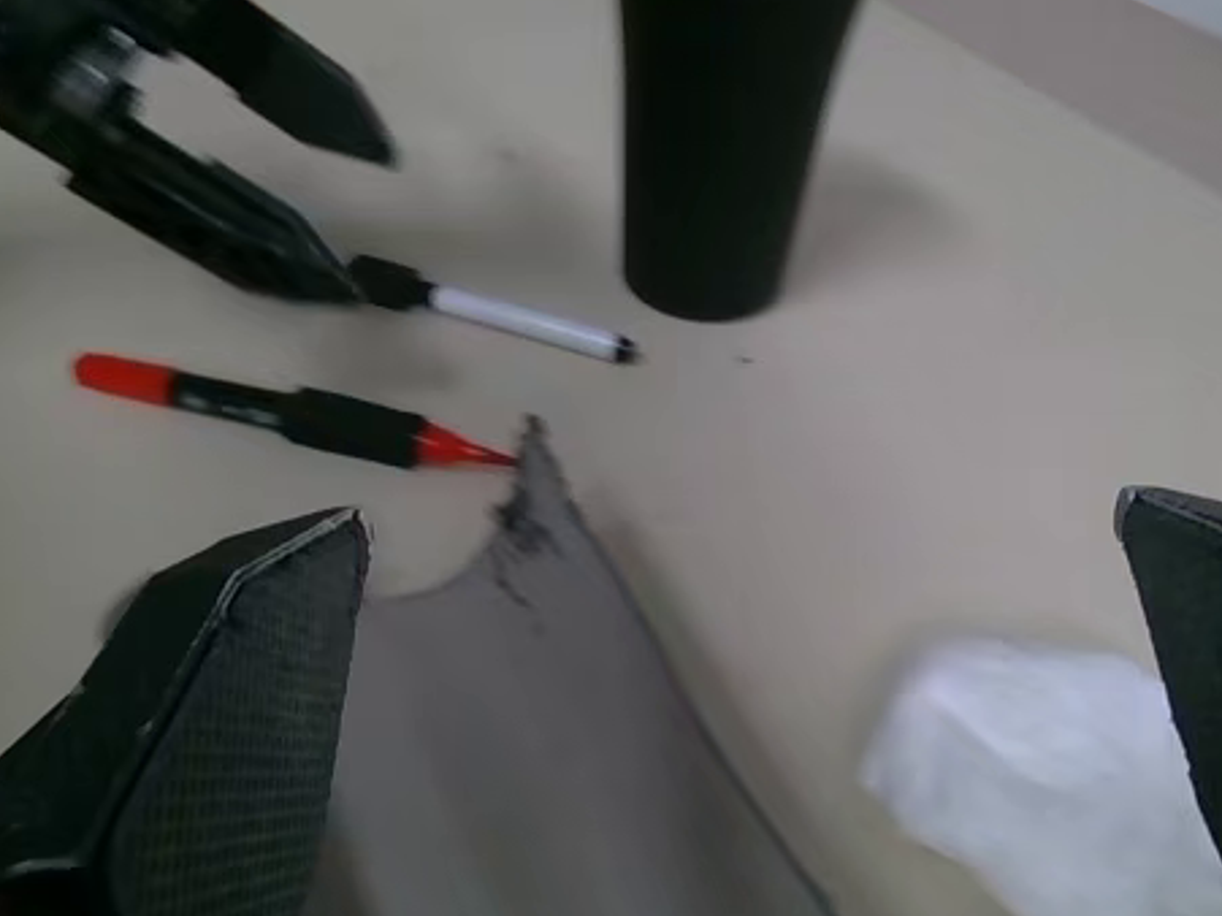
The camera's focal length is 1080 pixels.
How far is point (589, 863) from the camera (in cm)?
21.3
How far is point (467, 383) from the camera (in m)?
0.333
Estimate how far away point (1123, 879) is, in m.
0.207
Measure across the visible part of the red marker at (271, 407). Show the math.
Actual size: about 13.2 cm
Edge pixels: (79, 359), (505, 466)
Size in the image = sqrt((505 - 79)^2 + (466 - 359)^2) = 439 px
